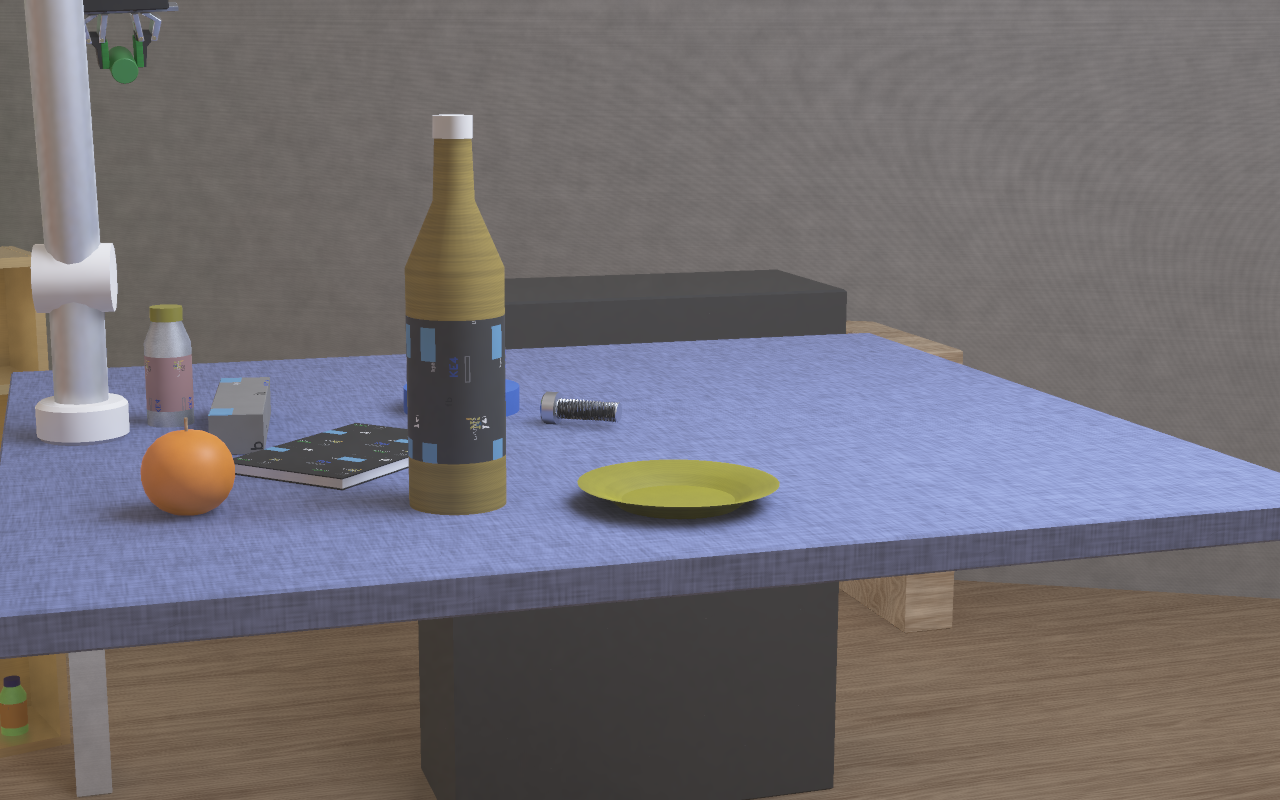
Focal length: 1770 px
Q: camera to the spot at pixel (706, 296) distance pls
[m]
A: 2.92 metres
Q: Depth to the plate located at (678, 487), please. [m]
A: 1.43 metres
Q: the depth at the bottle located at (168, 369)? [m]
A: 1.65 metres
Q: Say the depth of the book located at (331, 457). [m]
A: 1.50 metres
Q: Give me the range from the camera to the bolt located at (577, 409). [m]
A: 1.67 metres
Q: Would the spot at pixel (46, 181) be more than 3 metres from the camera in this shot? True or false?
A: False
Q: Find the distance between the spot at pixel (58, 362) and the camera. [m]
A: 1.59 metres
Q: Of the spot at pixel (37, 52) and the spot at pixel (342, 293), which has the smaller depth?
A: The spot at pixel (37, 52)
